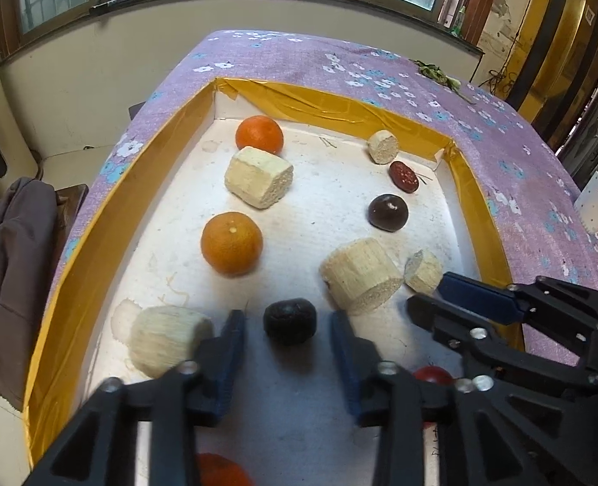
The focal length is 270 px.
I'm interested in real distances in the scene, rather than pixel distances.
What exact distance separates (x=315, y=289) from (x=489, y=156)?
1.109ft

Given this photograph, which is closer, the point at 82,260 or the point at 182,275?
the point at 82,260

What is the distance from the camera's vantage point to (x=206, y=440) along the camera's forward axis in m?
0.090

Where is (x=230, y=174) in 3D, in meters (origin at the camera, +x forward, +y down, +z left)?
(0.153, -0.041, 0.041)

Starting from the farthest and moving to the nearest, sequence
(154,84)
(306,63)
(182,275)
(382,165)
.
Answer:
(154,84) > (306,63) > (382,165) > (182,275)

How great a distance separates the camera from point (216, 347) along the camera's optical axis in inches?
3.55

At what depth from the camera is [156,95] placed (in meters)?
0.243

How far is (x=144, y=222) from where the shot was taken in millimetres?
140

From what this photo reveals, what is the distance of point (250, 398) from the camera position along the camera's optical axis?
106 millimetres

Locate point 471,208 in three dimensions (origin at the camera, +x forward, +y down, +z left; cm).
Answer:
(17.8, -2.7, -13.6)

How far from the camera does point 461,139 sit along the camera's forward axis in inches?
11.62

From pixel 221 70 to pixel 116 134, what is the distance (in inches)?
53.91

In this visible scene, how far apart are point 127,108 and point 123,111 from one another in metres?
0.030

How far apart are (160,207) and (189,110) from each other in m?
0.074

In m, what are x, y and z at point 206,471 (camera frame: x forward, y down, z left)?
(0.066, 0.082, 0.032)

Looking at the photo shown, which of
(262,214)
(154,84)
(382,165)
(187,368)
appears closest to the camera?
(187,368)

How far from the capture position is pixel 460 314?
104 millimetres

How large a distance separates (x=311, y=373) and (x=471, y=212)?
16.7 cm

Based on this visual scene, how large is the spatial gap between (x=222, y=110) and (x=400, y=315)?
0.704ft

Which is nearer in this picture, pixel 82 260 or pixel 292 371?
pixel 82 260

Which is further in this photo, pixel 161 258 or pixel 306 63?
pixel 306 63

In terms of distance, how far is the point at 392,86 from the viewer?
1.187ft

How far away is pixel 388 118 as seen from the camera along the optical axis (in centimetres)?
20.8
